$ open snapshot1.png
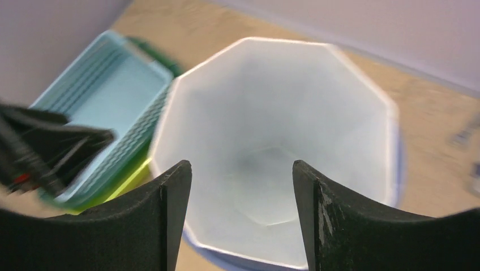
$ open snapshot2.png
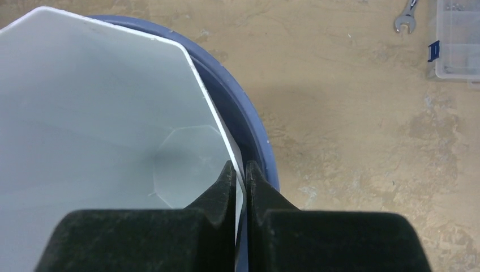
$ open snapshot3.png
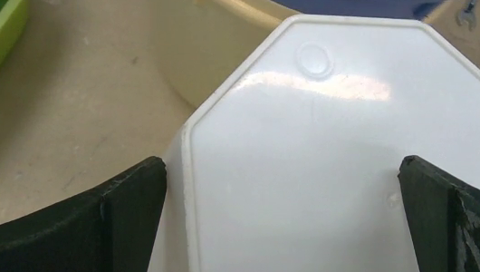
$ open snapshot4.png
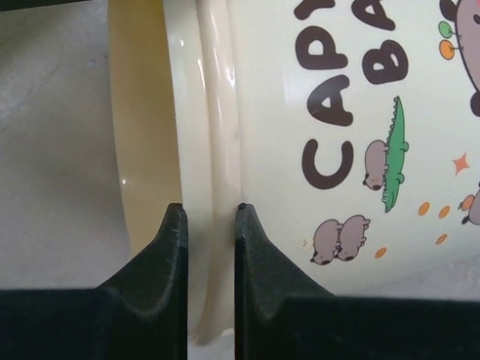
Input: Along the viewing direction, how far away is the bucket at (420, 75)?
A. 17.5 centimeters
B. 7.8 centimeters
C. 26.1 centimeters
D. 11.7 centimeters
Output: A
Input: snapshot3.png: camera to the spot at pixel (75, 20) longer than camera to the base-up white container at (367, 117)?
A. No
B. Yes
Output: B
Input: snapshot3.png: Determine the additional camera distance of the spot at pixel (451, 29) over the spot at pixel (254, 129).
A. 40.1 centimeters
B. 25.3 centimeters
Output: A
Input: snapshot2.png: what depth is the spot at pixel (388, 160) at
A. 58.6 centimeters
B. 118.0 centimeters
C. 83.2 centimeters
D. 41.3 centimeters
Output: D
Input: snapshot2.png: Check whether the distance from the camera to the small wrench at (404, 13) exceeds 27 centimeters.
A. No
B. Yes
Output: B
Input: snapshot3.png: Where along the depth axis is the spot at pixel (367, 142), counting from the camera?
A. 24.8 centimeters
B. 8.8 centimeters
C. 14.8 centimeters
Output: C
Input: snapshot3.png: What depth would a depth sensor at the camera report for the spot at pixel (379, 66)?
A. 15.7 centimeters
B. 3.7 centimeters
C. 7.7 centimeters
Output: A
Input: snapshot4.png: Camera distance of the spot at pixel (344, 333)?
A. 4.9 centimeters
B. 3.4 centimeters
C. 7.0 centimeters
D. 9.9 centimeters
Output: B
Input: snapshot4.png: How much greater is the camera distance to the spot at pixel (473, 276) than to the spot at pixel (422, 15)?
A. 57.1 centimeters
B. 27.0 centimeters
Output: B
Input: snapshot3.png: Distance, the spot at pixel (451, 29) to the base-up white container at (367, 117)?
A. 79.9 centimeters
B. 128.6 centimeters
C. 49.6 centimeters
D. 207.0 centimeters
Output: C
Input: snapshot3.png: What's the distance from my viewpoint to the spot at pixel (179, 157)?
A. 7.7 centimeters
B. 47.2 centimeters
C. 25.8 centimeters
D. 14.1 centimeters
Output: D
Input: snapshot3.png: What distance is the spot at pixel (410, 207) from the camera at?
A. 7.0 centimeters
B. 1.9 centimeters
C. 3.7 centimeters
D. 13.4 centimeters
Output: D
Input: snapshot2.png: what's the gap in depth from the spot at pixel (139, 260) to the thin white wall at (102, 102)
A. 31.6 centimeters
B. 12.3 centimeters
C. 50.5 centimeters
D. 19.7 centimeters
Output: D
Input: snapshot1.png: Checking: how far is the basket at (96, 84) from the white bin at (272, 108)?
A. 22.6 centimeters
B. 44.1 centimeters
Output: B
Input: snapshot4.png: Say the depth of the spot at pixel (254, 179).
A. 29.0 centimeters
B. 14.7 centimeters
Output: B
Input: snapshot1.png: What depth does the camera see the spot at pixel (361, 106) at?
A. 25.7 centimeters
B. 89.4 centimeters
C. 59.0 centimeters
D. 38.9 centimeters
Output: A
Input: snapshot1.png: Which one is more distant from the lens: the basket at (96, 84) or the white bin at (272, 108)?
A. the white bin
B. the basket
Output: B
